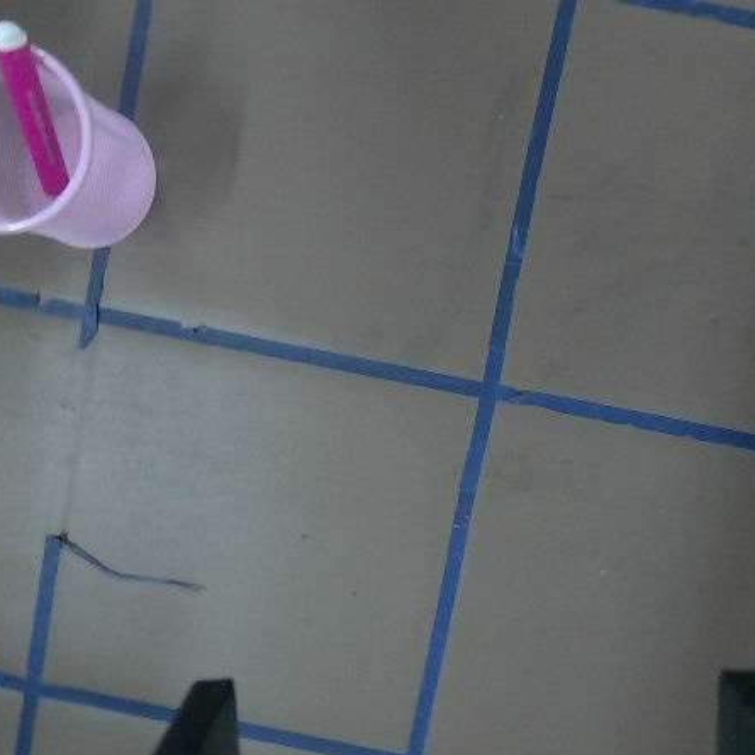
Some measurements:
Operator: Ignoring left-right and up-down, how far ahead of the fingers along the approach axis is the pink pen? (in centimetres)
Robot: 20.8 cm
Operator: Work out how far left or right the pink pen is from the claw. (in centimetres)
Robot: 19.1 cm left
